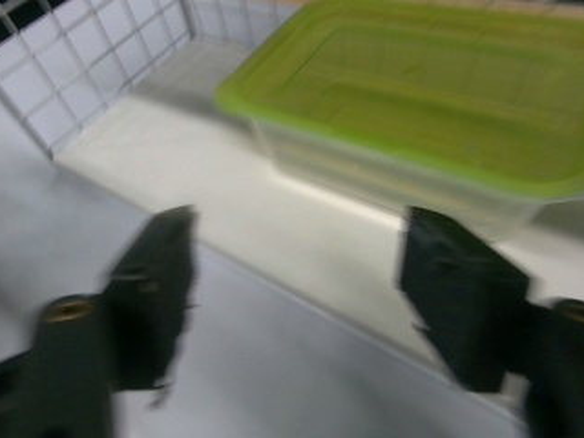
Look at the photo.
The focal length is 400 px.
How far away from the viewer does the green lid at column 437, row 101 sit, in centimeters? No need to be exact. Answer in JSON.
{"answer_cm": 24}
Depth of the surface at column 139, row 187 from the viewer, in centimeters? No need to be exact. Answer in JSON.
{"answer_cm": 23}
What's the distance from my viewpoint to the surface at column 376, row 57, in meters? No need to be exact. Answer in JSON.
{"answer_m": 0.23}
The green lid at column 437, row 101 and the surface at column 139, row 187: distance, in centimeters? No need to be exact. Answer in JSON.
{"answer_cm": 18}
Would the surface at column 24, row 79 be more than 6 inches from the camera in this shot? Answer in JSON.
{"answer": true}
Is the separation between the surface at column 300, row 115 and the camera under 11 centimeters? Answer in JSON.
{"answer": false}
